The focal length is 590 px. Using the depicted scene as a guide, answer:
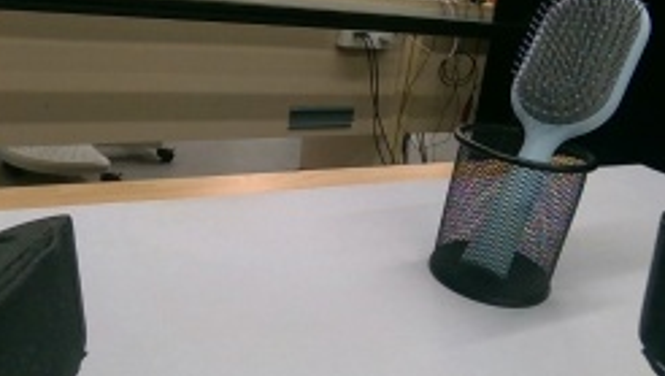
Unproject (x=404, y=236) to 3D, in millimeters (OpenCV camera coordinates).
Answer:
(55, 38, 464)

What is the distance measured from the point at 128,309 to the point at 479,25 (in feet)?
4.21

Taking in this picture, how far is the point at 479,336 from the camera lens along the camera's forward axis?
34.5cm

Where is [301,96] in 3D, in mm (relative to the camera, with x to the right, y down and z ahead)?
(-90, -259, 1664)

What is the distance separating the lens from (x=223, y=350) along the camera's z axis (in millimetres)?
300

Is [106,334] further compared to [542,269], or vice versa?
[542,269]

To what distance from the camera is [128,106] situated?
1.45 m

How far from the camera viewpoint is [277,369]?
29.3 cm

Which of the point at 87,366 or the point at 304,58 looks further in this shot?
the point at 304,58

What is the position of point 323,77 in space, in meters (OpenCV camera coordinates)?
(-0.029, -0.312, 1.668)

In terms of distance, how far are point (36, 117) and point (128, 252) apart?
114.9 centimetres

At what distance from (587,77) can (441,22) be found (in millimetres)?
1044

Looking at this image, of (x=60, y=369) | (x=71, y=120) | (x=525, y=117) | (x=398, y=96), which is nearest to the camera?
(x=60, y=369)

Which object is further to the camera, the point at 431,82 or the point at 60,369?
the point at 431,82

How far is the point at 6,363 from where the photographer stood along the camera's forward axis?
2.65 inches

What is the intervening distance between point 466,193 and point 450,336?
0.09 metres

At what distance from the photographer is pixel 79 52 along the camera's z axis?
134.1 cm

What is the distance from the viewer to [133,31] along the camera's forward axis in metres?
1.38

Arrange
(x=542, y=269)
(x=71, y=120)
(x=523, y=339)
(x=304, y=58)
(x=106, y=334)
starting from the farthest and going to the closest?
1. (x=304, y=58)
2. (x=71, y=120)
3. (x=542, y=269)
4. (x=523, y=339)
5. (x=106, y=334)

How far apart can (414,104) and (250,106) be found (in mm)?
532

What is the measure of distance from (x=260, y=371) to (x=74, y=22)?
125.2 centimetres

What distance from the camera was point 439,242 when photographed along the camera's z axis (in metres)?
0.41

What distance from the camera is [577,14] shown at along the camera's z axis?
1.343 feet
